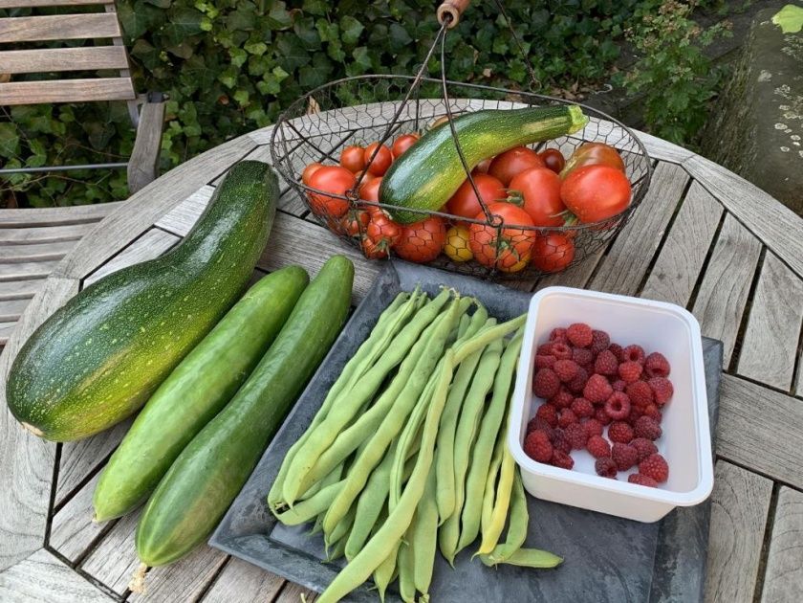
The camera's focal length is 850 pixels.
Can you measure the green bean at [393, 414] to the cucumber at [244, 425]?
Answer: 4.2 in
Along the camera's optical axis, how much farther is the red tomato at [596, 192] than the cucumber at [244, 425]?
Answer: 3.8 in
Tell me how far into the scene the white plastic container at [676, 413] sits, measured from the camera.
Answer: 24.2 in
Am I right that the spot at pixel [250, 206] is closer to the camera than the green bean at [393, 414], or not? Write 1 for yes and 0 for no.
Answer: 0
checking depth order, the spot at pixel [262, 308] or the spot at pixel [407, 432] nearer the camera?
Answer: The spot at pixel [407, 432]
